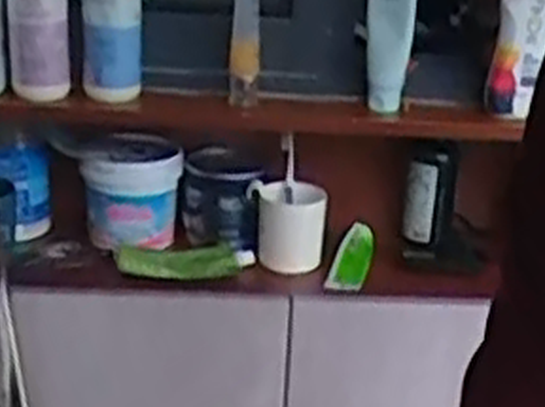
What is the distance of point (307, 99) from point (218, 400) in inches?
14.98

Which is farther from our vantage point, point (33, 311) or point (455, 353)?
point (455, 353)

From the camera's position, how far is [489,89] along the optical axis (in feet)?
4.029

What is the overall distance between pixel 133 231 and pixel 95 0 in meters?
0.302

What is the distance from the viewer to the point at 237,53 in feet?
4.060

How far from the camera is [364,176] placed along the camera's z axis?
1386 mm

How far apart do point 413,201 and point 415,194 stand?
0.011m

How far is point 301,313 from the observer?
1247 mm

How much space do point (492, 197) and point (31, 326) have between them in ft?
2.081

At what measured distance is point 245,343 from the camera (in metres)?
1.276

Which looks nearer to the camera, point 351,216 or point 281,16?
point 281,16

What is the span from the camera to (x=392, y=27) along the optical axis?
3.985 ft

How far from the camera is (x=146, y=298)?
124.2cm

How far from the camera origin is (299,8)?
125.9 cm

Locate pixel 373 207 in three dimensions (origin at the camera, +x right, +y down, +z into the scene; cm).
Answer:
(13.3, 0.5, 140.3)

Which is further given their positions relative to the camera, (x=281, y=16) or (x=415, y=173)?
(x=415, y=173)

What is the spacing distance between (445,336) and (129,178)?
439 millimetres

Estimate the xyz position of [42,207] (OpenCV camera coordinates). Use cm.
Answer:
(-29.5, 0.5, 138.8)

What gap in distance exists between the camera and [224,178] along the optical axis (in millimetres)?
1357

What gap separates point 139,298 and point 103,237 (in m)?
0.124

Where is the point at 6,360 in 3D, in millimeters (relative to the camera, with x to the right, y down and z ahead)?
(-293, 173, 1183)
